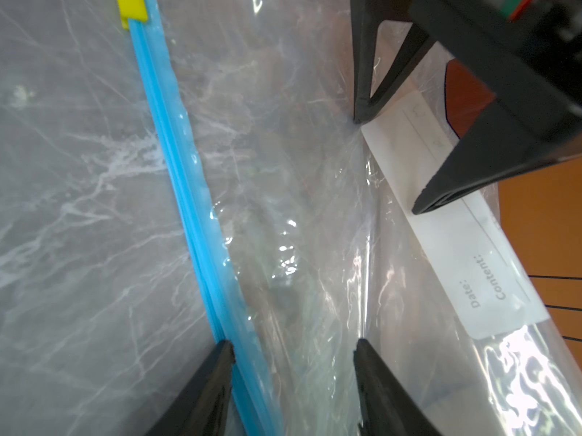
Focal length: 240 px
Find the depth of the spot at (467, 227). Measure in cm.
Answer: Approx. 12.9 cm.
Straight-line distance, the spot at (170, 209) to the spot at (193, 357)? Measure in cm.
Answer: Approx. 5.3 cm.
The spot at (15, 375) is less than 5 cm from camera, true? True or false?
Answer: False.
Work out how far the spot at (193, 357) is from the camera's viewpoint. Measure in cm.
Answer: Approx. 9.4 cm.
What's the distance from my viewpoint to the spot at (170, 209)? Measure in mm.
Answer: Approx. 95 mm.
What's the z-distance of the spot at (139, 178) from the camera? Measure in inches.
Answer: Approx. 3.5 in.
